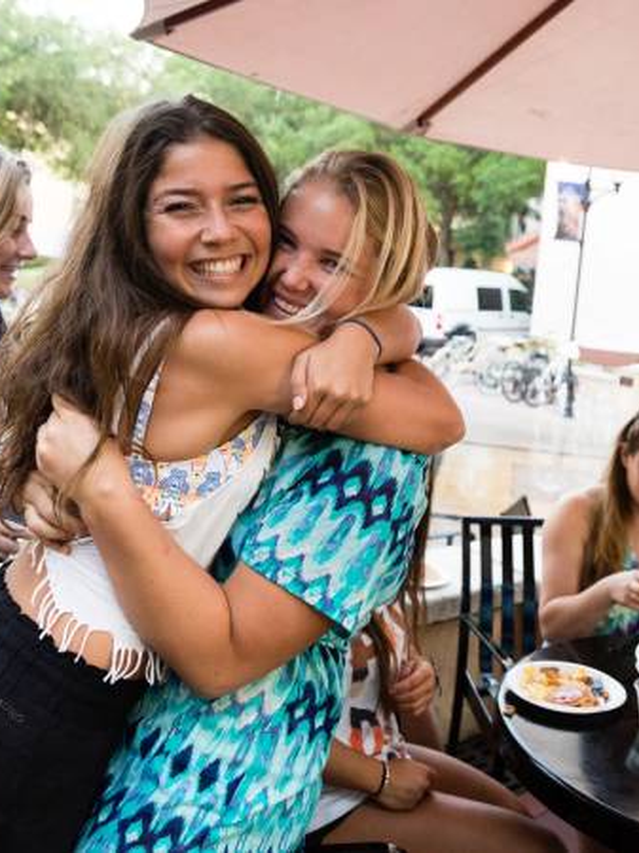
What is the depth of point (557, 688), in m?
2.637
